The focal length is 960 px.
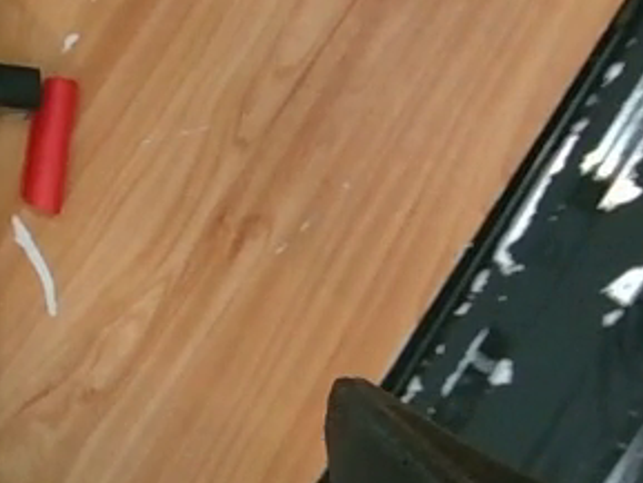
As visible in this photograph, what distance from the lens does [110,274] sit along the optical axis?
299 mm

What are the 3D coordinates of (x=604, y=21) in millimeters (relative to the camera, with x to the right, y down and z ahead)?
(79, -64, 305)

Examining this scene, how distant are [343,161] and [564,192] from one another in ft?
0.211

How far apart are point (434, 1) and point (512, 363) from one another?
11.1 centimetres

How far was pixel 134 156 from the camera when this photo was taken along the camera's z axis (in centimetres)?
29.9

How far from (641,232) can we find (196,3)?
0.485 ft

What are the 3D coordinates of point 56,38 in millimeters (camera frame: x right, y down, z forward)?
(-84, -65, 298)

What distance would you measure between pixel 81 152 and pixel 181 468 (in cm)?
10.5

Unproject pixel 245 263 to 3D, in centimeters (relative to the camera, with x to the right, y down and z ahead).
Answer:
(-2.4, 0.7, 30.1)

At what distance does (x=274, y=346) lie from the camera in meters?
0.301

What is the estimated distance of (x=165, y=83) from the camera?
0.983 feet

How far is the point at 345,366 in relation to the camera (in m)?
0.302

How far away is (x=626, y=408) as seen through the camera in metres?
0.303

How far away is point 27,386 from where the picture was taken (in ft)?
0.976

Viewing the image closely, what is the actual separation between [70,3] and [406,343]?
14.9 centimetres

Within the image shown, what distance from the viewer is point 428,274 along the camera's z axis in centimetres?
30.3

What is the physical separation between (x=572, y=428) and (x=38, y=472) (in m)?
0.163

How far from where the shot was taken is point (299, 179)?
30.1 centimetres
